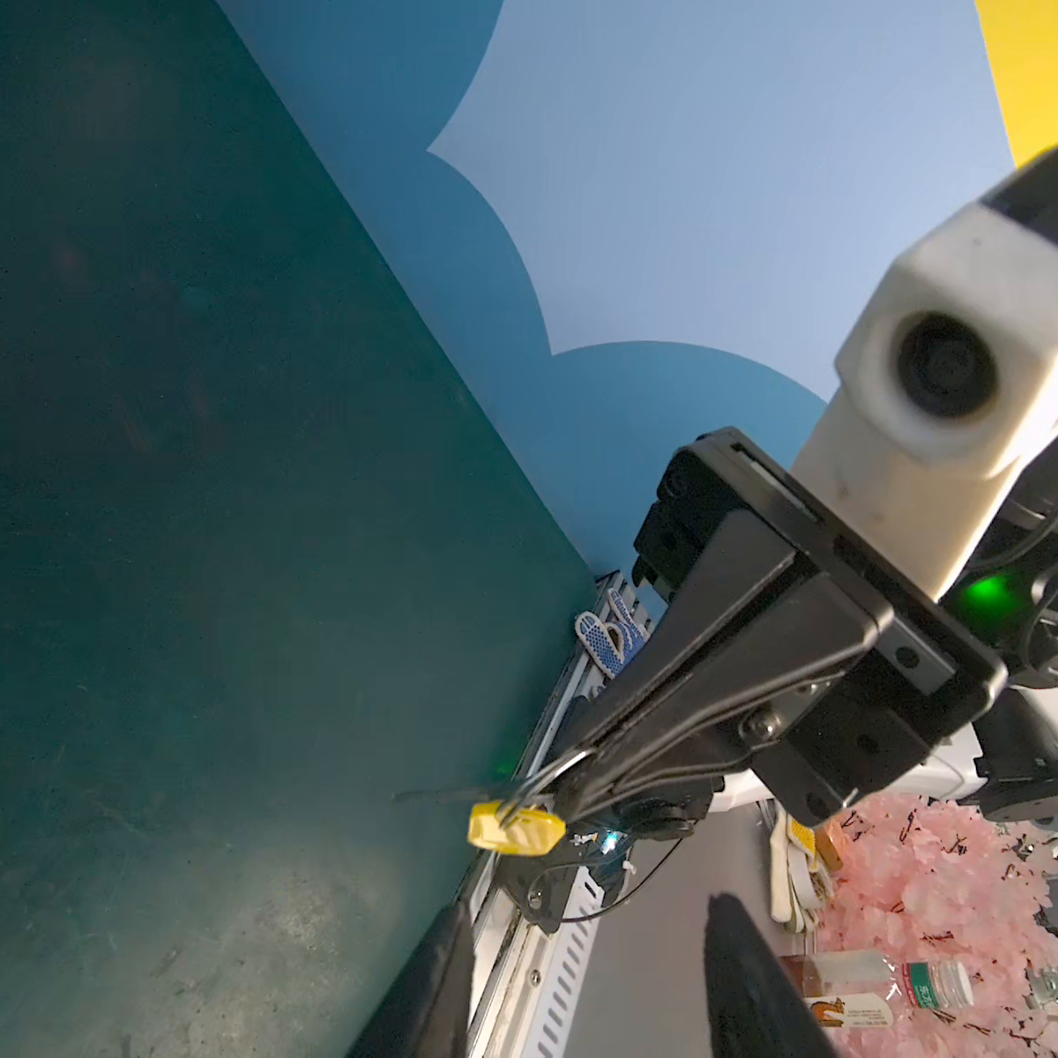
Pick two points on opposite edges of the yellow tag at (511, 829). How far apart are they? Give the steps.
Physical span ≈ 2.2 cm
Edge pixels: (470, 821), (561, 840)
Span in the image = √((561 − 470)² + (840 − 821)²) = 93 px
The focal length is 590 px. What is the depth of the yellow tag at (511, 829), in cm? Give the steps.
Distance = focal length × physical span / span in the image = 590 × 2.2 / 93 = 14.0 cm
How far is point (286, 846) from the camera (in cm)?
32.9
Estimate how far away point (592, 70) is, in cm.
51.1
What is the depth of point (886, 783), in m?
0.16
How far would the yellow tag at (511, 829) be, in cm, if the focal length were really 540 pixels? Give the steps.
Distance = focal length × physical span / span in the image = 540 × 2.2 / 93 = 12.8 cm
